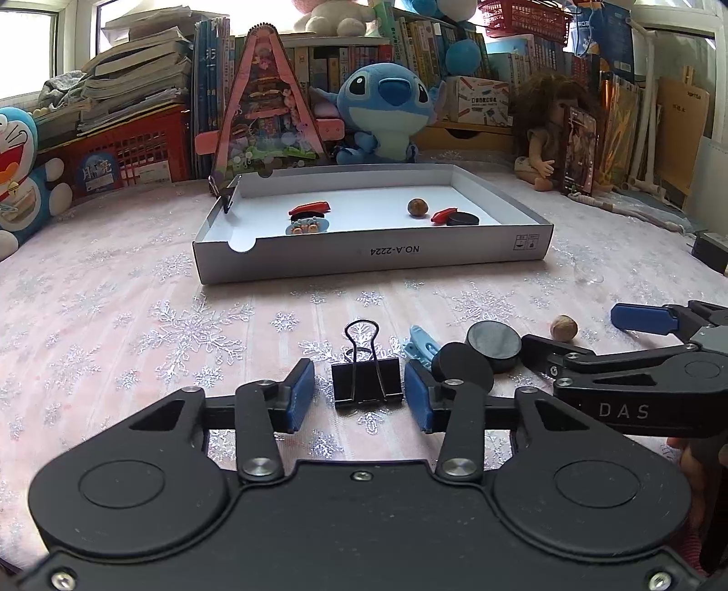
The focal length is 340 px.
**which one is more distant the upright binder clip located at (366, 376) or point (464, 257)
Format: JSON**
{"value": "point (464, 257)"}

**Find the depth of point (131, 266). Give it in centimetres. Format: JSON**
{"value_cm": 26.2}

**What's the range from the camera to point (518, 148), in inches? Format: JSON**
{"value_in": 22.9}

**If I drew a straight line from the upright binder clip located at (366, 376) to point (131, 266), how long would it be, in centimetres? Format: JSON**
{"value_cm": 24.7}

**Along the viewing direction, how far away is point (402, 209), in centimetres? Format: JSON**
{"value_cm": 37.1}

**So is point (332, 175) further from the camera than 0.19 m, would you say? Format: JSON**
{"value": true}

